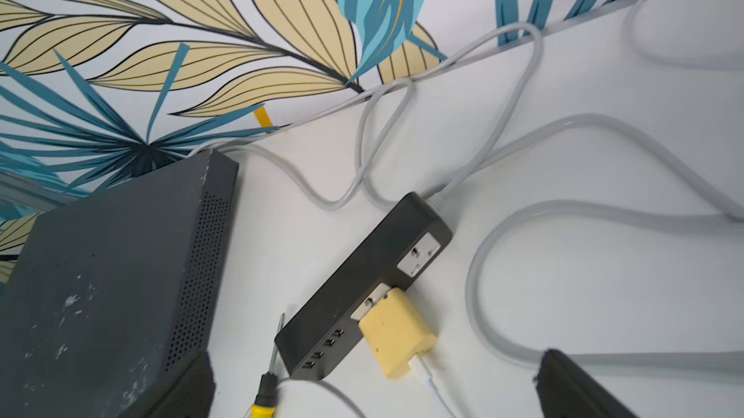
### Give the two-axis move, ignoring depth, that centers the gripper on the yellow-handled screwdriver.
left: 94 mm; down: 199 mm

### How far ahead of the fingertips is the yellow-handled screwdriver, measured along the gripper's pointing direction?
roughly 104 mm

